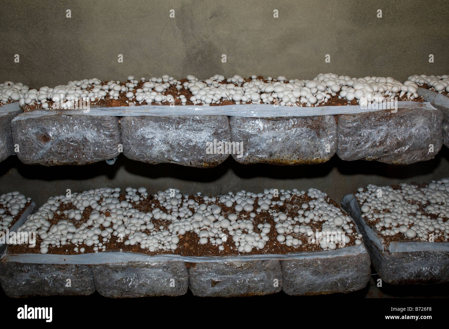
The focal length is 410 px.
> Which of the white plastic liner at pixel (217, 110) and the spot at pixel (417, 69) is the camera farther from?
the spot at pixel (417, 69)
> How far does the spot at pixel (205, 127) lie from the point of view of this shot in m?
about 1.51 m
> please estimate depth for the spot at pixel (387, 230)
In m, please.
about 1.80 m
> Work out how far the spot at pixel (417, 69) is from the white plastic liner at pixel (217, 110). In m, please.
about 1.09 m
